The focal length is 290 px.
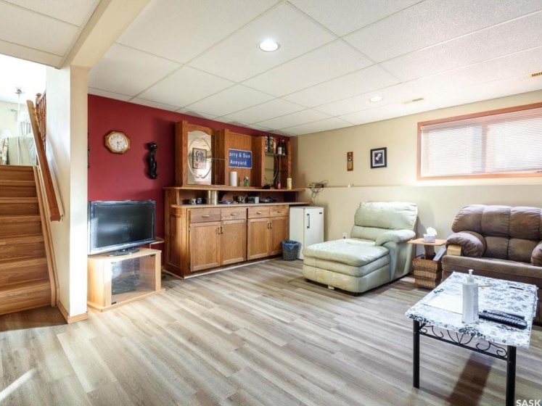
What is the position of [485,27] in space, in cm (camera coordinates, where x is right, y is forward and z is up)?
(157, 214, 129)

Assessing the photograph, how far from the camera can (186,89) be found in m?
3.43

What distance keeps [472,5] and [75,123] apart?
10.6 ft

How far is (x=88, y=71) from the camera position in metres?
2.69

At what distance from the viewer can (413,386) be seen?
69.8 inches

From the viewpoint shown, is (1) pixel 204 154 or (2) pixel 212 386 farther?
(1) pixel 204 154

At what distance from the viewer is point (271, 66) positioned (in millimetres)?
2792

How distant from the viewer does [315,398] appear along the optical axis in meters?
1.67

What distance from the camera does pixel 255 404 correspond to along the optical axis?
5.33 ft

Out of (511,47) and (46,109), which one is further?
(46,109)

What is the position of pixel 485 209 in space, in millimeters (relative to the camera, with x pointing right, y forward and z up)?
(2542, 3468, -83)

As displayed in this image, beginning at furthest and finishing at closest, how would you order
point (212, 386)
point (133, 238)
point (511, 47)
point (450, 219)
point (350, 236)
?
point (350, 236)
point (450, 219)
point (133, 238)
point (511, 47)
point (212, 386)

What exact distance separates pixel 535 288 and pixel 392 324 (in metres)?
1.12

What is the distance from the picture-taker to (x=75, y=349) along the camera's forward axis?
2173 mm

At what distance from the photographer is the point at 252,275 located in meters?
4.24

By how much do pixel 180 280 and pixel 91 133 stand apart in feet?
7.37

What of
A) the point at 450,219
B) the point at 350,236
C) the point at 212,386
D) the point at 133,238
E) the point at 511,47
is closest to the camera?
the point at 212,386

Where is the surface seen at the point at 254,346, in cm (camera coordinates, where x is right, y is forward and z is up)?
(-13, 225, -111)

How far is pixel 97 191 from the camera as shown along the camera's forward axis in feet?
12.3

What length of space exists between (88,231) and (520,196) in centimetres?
492

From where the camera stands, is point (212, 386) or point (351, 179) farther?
point (351, 179)

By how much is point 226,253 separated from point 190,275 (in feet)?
2.12

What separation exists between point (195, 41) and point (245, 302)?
255cm
